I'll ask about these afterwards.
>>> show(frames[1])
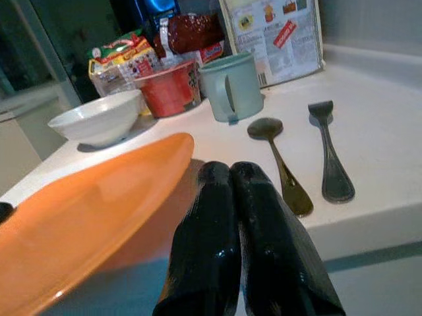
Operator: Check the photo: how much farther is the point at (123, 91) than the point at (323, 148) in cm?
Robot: 31.8
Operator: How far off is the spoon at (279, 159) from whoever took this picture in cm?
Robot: 23.6
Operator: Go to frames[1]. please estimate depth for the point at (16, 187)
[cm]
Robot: 38.5
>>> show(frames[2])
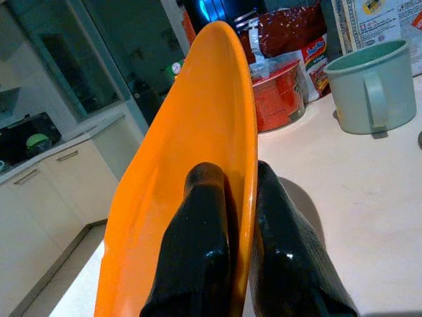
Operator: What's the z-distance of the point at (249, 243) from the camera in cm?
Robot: 6.3
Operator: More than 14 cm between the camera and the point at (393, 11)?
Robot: yep
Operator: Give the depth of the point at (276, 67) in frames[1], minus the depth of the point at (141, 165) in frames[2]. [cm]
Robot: 20.5
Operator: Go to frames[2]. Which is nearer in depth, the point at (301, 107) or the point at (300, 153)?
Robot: point at (300, 153)
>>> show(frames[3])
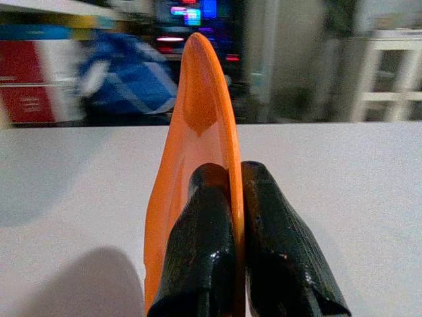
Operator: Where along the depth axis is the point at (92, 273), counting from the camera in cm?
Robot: 25.5
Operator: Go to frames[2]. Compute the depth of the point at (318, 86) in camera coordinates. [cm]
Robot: 44.7
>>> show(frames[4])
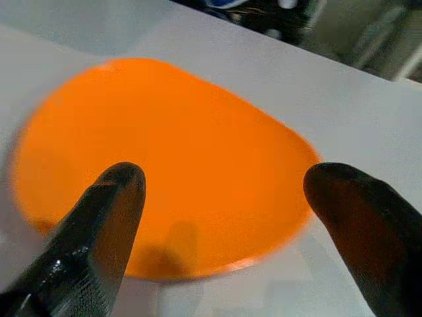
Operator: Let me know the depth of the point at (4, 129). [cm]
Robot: 16.7
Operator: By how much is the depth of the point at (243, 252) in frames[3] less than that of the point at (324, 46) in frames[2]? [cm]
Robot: 37.1
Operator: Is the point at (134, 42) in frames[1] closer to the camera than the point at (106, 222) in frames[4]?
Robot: nope
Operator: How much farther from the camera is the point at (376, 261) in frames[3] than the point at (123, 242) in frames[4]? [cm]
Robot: 18.8
